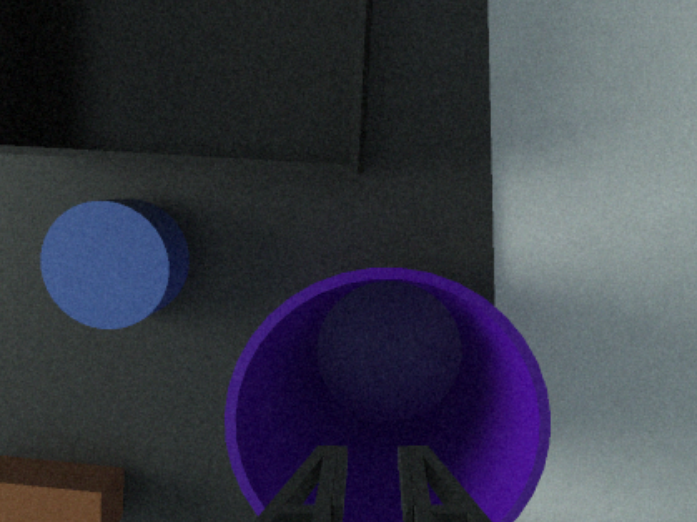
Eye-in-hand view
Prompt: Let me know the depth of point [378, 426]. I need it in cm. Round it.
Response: It's 26 cm away.

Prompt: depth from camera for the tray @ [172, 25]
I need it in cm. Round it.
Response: That's 25 cm.

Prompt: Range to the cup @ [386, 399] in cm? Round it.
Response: 26 cm from the camera.

